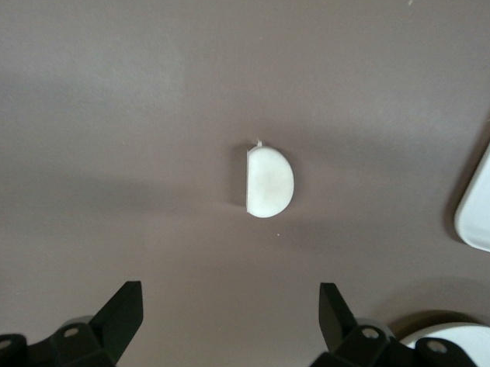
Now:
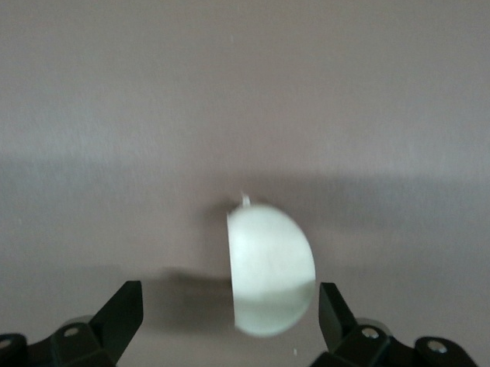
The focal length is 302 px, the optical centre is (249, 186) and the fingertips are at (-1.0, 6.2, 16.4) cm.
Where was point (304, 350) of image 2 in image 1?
[284, 235]
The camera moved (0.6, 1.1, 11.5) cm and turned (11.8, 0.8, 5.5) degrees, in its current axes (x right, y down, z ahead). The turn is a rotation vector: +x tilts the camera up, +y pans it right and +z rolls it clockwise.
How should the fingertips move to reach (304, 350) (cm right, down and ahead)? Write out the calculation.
Match in image 1: (284, 235)
Lens distortion: small
Corrected for the turn = (284, 235) rotated by (-11.8, -0.8, -5.5) degrees = (289, 298)
Parallax in y = 298 - 350 = -52 px
Pixels from centre = 298 - 186 = 112 px
Depth = (focal length * move down - pixels from centre * move ahead) / parallax = (302 * 1.1 - 112 * 11.5) / (-52) = (332.2 - 1288) / (-52) = -955.8 / (-52) = 18.4 cm
Right of the camera = (x - centre x) * depth / focal length = (304 - 249) * 18.4 / 302 = 3.4 cm
Down from the camera = (y - centre y) * depth / focal length = (350 - 186) * 18.4 / 302 = 10.0 cm
From the fingertips = (right, down, depth) - fingertips = (3.4, 10.0, 18.4) - (-1.0, 6.2, 16.4) = (4.4, 3.8, 2.0) cm
Is that point where the fingertips would close? no
